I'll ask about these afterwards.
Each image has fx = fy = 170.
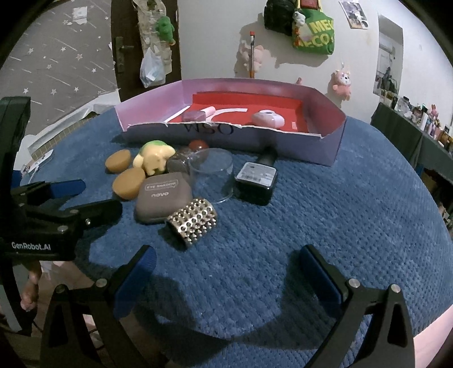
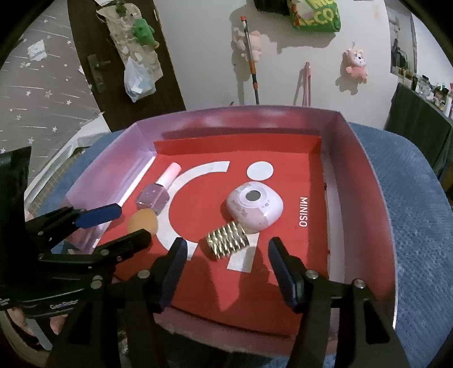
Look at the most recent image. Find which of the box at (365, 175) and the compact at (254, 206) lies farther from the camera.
The compact, it's more distant.
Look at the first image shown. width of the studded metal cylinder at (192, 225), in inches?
It measures about 1.2 inches.
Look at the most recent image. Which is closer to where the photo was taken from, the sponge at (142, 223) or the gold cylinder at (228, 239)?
Should be the gold cylinder.
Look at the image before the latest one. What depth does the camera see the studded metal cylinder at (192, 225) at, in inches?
The studded metal cylinder at (192, 225) sits about 4.2 inches away.
